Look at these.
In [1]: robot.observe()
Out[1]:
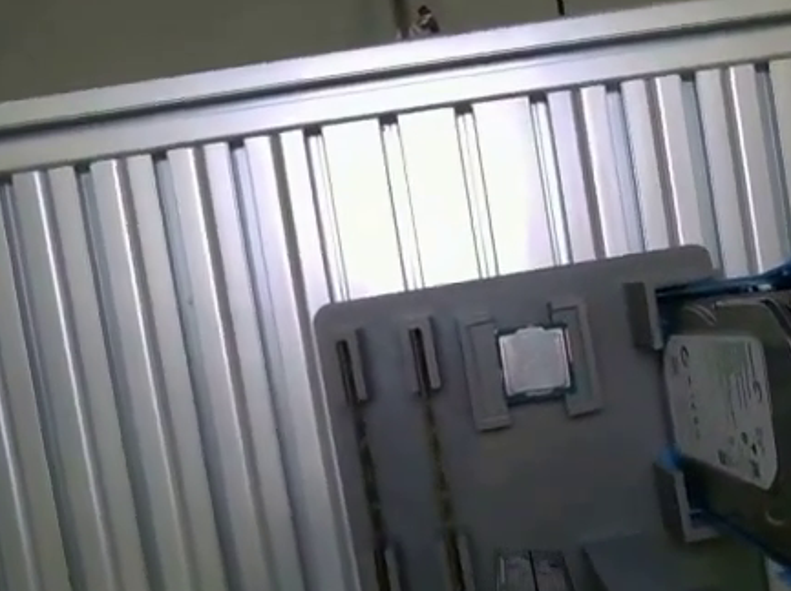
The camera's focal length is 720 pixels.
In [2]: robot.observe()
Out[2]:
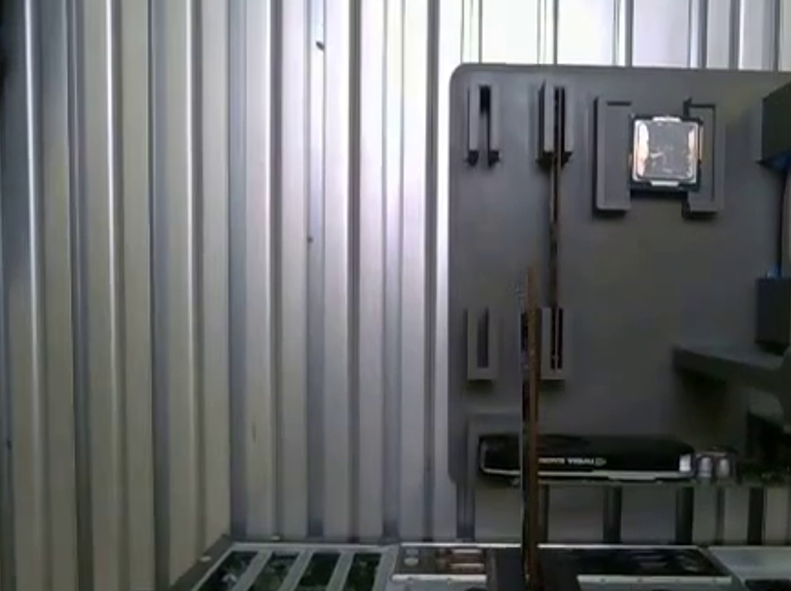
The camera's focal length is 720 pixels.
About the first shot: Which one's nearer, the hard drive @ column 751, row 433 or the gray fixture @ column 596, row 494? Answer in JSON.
{"estimate": "hard drive"}
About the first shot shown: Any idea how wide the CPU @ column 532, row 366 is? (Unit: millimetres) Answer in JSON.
{"estimate_mm": 33}
